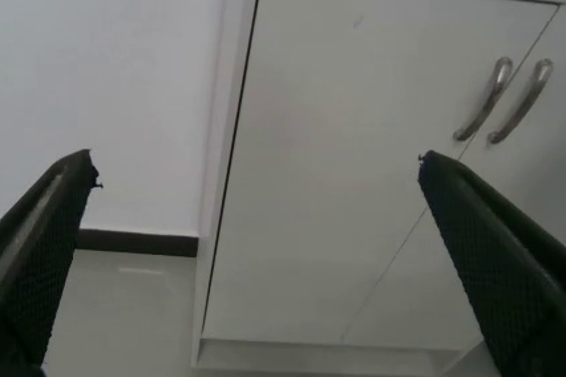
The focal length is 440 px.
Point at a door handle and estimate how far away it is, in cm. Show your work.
Position in the image: (542, 71)
Edges: (494, 144), (551, 60)
Span in the image = sqrt((551 - 494)**2 + (144 - 60)**2) = 102 px
Actual span ~ 10.1 cm
Distance from the camera = focal length * actual span / span in the image = 440 * 10.1 / 102 = 43.6 cm
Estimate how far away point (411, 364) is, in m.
1.01
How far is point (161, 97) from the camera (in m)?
0.81
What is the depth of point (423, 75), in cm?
43.7
